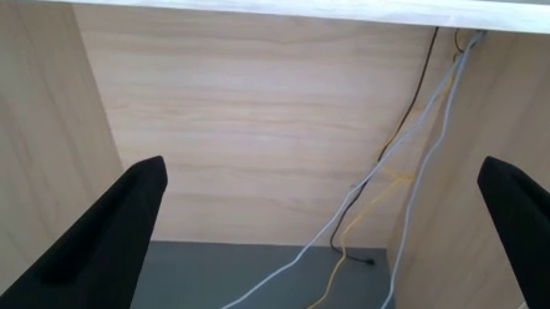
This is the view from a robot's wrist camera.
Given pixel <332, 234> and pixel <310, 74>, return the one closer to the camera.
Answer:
pixel <310, 74>
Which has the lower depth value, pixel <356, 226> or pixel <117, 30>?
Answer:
pixel <117, 30>
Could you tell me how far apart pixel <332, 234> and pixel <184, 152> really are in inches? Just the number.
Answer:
18.7
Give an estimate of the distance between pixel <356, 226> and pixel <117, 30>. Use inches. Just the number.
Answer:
29.7
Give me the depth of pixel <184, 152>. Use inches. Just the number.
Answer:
39.7
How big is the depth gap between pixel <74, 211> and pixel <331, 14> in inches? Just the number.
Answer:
21.6
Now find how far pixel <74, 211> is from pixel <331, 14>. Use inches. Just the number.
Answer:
28.1
